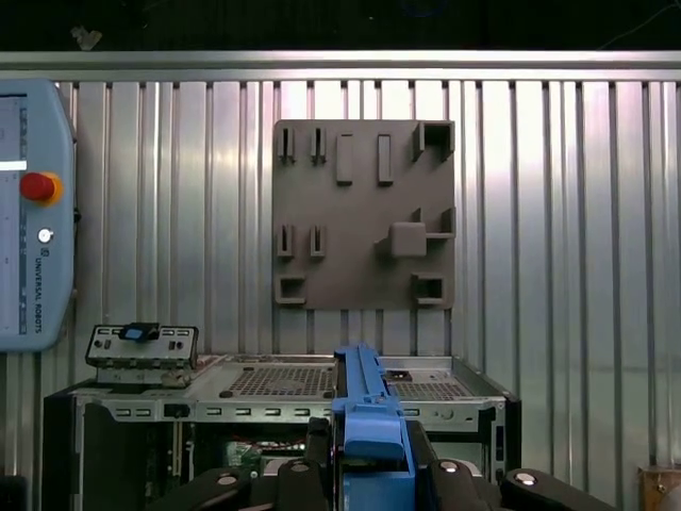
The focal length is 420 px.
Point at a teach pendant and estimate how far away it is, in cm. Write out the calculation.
Position in the image: (32, 213)
Opposite edges: (37, 79), (37, 350)
Apparent span = 350 − 79 = 271 px
Real span ≈ 29.2 cm
Depth = focal length × real span / apparent span = 420 × 29.2 / 271 = 45.3 cm
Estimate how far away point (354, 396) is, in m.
0.164
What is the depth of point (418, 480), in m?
0.116
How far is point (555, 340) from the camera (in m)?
0.488
